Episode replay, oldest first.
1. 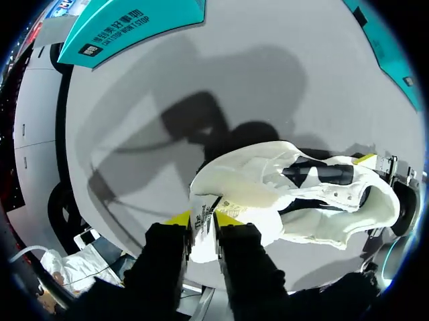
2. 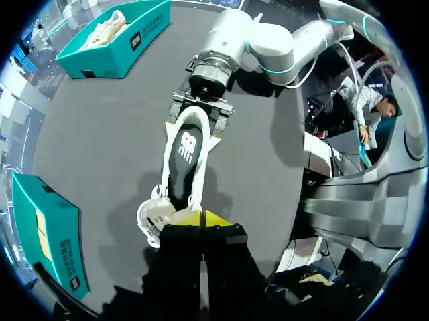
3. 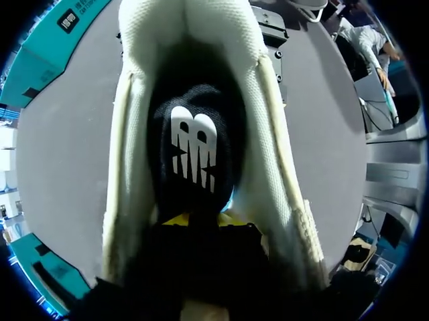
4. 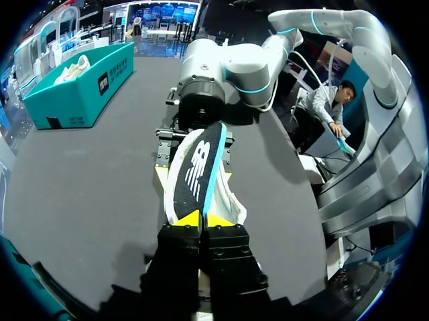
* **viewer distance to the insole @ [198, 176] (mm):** 135
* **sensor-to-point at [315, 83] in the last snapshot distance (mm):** 3258
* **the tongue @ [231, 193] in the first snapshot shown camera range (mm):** 137
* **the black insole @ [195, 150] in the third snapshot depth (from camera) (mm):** 97
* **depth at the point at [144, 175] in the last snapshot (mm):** 243
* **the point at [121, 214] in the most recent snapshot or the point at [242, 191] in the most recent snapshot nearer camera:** point at [121, 214] in the most recent snapshot
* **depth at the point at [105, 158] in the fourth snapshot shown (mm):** 234
